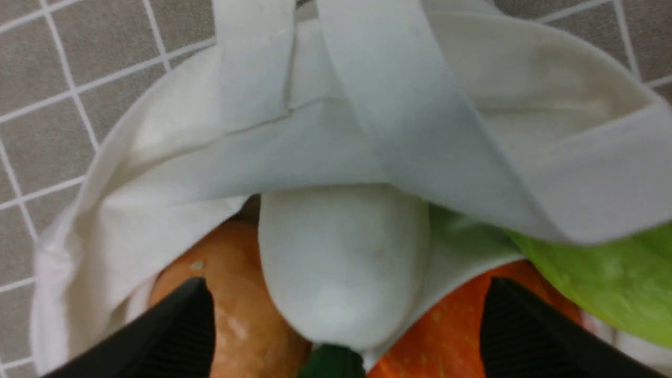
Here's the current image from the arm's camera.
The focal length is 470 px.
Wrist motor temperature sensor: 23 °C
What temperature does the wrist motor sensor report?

The wrist motor sensor reports a temperature of 23 °C.

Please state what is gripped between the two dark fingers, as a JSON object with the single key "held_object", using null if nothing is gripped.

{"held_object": null}

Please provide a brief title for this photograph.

Colourful items in a white bag

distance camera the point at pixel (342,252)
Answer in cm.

12.9 centimeters

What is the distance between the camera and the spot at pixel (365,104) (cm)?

12.5 centimeters

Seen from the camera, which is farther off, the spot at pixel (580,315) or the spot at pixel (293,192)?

The spot at pixel (580,315)

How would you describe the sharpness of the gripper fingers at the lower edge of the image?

Blurred and out of focus

